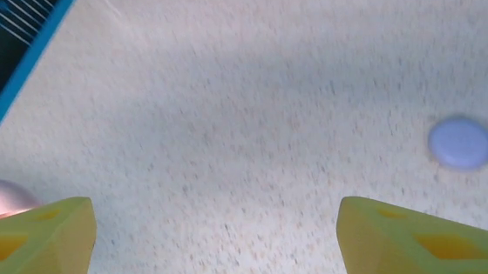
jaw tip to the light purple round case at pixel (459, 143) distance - 12.1 in
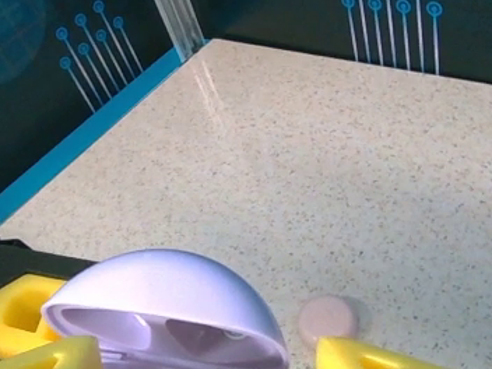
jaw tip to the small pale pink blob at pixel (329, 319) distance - 14.9 in
